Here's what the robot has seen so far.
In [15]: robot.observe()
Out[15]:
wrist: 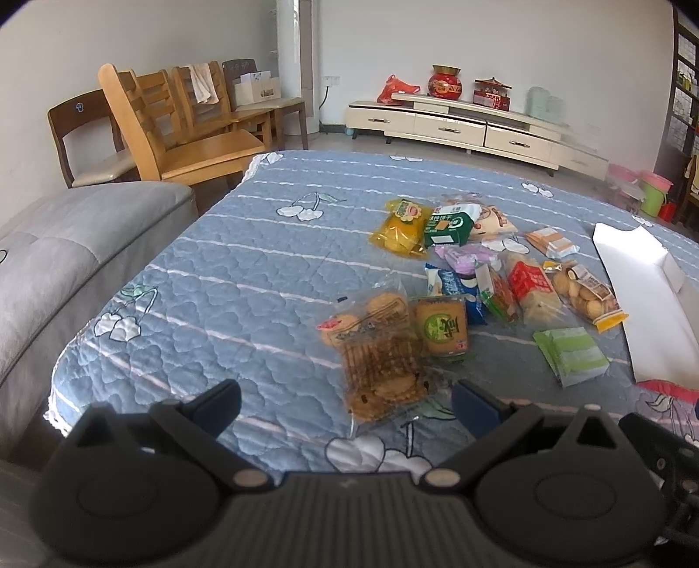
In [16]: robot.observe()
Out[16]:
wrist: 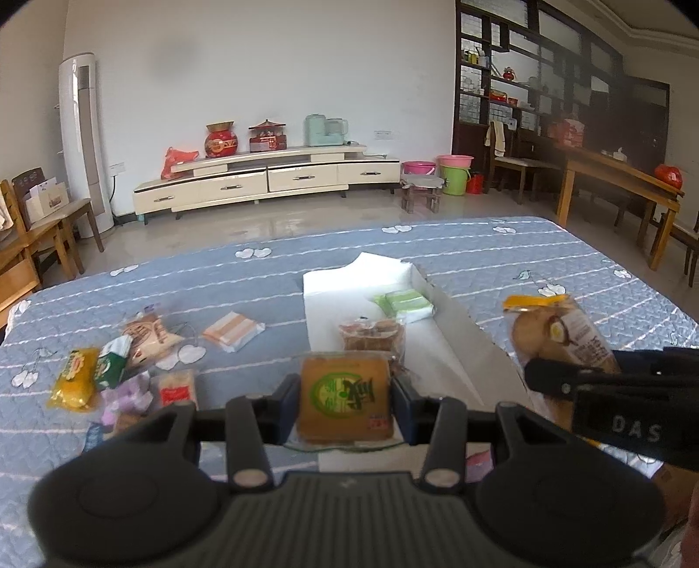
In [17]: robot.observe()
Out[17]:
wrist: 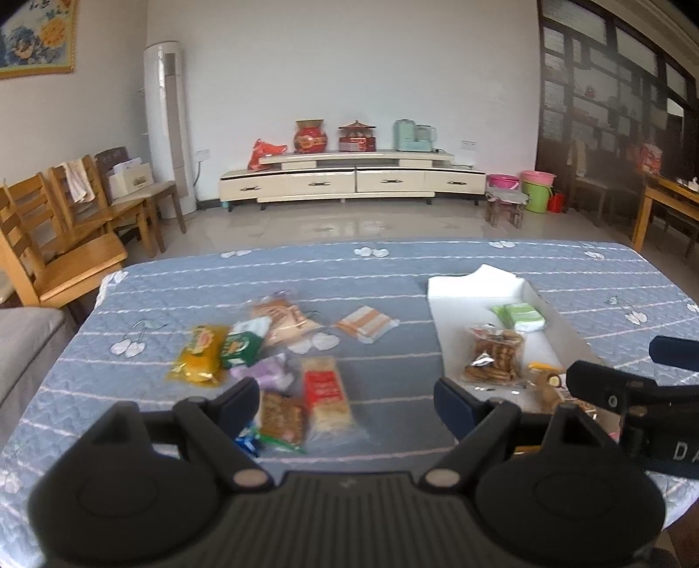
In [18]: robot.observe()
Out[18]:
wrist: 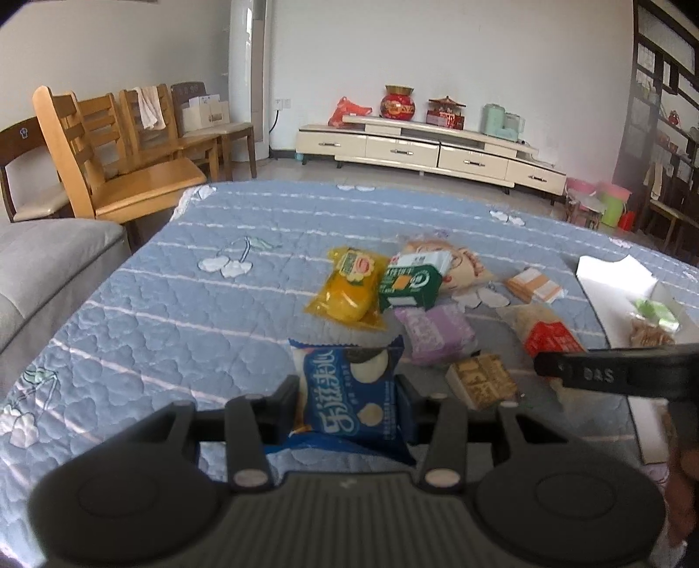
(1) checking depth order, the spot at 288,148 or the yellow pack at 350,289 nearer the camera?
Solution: the yellow pack at 350,289
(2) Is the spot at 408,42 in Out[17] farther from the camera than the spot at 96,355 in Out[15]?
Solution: yes
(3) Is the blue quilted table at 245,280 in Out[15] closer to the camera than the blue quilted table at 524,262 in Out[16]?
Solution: yes
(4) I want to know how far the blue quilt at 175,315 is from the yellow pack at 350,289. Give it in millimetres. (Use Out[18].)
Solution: 174 mm
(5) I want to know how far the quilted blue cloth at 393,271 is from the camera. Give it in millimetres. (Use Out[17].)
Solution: 594 mm
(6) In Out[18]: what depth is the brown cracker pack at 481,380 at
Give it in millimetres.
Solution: 227 mm
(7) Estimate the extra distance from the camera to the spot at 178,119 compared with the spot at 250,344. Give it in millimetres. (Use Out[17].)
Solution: 1911 mm
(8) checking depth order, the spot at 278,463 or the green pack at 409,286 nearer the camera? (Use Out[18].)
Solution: the spot at 278,463
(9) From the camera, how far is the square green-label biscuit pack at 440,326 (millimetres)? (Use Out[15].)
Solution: 262 mm
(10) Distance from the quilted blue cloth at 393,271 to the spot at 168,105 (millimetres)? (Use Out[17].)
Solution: 2784 mm
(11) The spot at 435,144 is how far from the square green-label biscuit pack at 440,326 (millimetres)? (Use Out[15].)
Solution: 2881 mm
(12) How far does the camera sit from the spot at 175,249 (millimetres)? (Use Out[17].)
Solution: 2094 mm
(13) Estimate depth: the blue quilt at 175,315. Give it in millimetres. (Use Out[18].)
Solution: 291 mm
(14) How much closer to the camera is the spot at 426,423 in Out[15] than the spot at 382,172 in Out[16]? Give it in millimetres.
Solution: 2530 mm
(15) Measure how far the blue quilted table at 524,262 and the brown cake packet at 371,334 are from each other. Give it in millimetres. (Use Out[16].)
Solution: 421 mm
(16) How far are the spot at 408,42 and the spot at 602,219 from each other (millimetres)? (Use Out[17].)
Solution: 2665 mm
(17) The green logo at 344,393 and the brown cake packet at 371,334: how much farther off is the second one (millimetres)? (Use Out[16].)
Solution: 225 mm
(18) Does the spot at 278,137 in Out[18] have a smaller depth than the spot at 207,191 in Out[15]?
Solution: no
